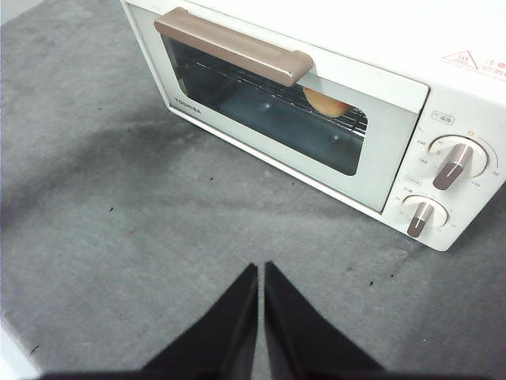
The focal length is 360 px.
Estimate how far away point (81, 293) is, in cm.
37.5
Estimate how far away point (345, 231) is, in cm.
38.5
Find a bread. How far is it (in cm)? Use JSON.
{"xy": [330, 107], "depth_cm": 31.8}
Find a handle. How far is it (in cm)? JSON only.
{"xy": [283, 66], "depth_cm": 24.3}
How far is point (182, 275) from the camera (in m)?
0.376
